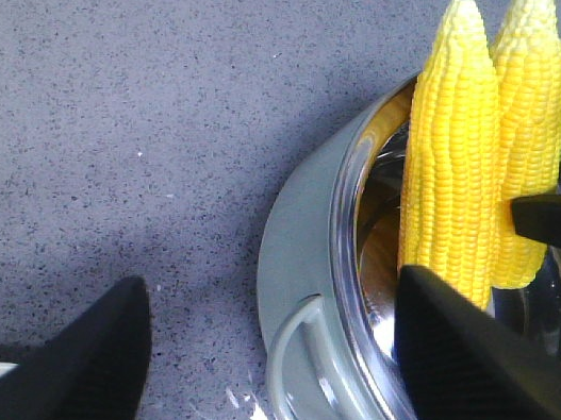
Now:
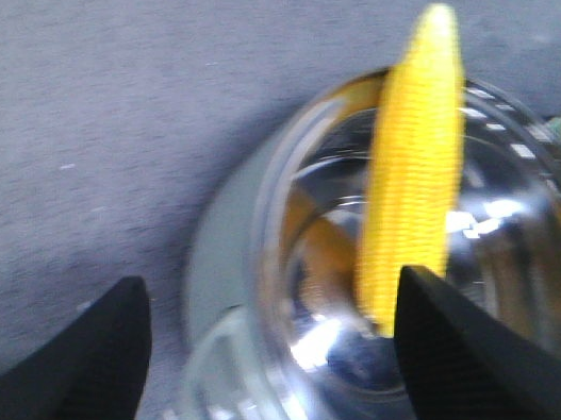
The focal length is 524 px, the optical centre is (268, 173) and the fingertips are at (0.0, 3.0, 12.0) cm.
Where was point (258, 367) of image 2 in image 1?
[339, 353]
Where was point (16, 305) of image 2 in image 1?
[95, 284]
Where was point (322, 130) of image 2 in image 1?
[391, 124]
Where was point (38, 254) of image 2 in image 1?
[116, 236]
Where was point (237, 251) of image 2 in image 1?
[314, 240]
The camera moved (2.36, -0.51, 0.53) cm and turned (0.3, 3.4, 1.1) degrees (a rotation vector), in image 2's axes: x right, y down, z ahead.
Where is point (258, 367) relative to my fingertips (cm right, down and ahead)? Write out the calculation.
Same point in image 1: (339, 353)
Lens distortion: small
With the camera's turn undone = (339, 353) rotated by (-0.3, -3.4, -1.1) degrees = (311, 354)
Disparity in x = 311 - 258 = 53 px
Pixels from centre = 311 - 268 = 43 px
Depth = (focal length × move right - pixels from centre × move ahead) / disparity = (524 × 2.36 - 43 × 0.53) / 53 = (1236.64 - 22.79) / 53 = 1213.85 / 53 = 22.9 cm
Right of the camera = (x - centre x) × depth / focal length = (258 - 268) × 22.9 / 524 = -0.4 cm
Down from the camera = (y - centre y) × depth / focal length = (367 - 173) × 22.9 / 524 = 8.5 cm
From the fingertips = (right, down, depth) - fingertips = (-0.4, 8.5, 22.9) - (0.0, 3.0, 12.0) = (-0.4, 5.5, 10.9) cm
Between the fingers? no
